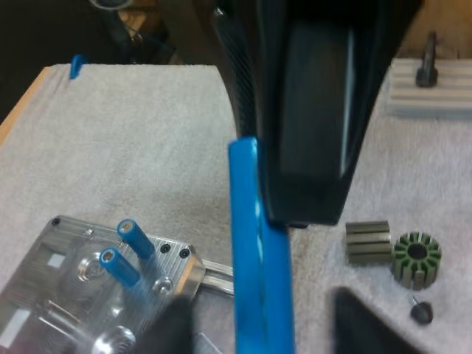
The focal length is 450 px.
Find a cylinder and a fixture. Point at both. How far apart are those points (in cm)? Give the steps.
Cylinder: at (121, 268), depth ≈ 40.3 cm
Fixture: at (66, 309), depth ≈ 42.5 cm
Difference in the image plane ≈ 7.1 cm
Depth difference = 42.5 - 40.3 = 2.2 cm
Total distance = √(difference in the image plane² + depth difference²) = √(7.1² + 2.2²) = 7.4 cm
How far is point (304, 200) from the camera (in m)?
0.132
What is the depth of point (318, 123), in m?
0.132
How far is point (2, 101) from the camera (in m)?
1.061
